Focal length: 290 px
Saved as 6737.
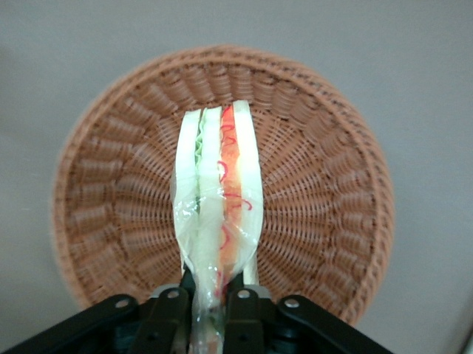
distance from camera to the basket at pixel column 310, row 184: 27.7cm
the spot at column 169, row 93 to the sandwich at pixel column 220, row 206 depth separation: 11.2cm
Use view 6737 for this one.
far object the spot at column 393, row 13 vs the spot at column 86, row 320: the spot at column 393, row 13
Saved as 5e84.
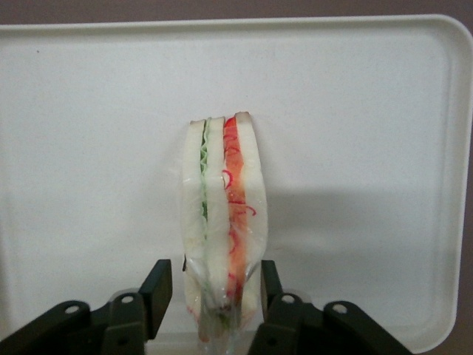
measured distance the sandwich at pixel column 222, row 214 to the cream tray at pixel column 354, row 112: 13.9cm
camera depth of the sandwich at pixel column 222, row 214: 15.5cm
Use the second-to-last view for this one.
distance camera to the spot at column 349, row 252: 26.3cm
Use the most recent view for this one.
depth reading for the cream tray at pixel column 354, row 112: 22.1cm
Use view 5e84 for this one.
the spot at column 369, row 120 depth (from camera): 22.2cm
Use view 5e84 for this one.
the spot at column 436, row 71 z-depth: 21.8cm
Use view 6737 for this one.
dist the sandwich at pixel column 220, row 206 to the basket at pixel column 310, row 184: 15.5cm
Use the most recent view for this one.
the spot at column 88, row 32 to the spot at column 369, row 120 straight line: 22.3cm
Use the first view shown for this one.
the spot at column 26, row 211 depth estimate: 30.3cm
